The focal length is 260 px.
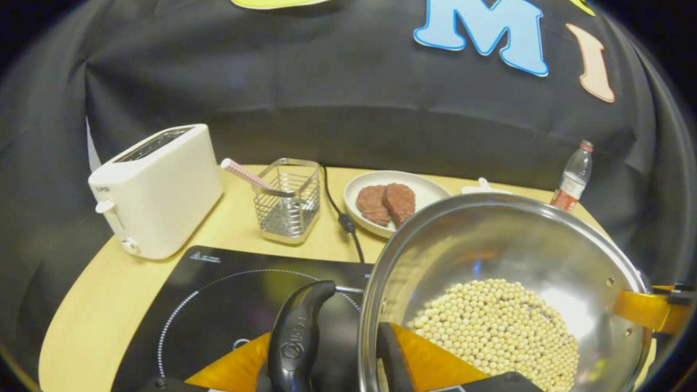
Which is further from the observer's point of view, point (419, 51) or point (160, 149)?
point (419, 51)

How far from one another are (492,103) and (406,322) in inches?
22.84

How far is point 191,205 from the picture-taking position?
14.95 inches

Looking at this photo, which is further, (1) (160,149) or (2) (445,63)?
(2) (445,63)

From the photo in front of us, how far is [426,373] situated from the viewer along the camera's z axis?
74 millimetres

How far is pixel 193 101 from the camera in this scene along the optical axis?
0.498 metres

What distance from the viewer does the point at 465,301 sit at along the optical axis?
0.194 m

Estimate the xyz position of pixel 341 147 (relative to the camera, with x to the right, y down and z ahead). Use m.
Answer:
(-0.017, -0.133, 0.599)

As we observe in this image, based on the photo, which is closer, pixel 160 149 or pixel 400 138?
pixel 160 149

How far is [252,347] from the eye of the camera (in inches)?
3.86

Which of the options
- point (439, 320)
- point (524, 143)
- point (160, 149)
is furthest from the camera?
point (524, 143)

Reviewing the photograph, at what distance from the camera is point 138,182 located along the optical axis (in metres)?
0.250

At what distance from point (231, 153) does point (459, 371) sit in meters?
0.668

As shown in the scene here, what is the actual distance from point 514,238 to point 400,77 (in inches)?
17.37

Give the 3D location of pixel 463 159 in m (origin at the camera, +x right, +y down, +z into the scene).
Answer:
(0.296, -0.112, 0.595)

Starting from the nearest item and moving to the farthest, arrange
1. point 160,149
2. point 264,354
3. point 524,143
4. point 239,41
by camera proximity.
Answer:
1. point 264,354
2. point 160,149
3. point 239,41
4. point 524,143

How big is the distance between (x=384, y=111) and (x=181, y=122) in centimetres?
51.2

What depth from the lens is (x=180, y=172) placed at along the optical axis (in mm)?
342

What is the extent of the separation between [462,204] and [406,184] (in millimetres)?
352

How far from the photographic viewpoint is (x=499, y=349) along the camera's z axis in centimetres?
14.6

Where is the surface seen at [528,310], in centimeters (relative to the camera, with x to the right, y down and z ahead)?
(18.5, 12.3, 18.0)

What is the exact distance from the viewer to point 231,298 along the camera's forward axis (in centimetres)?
23.1

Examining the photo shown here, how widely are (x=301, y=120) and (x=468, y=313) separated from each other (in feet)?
1.749
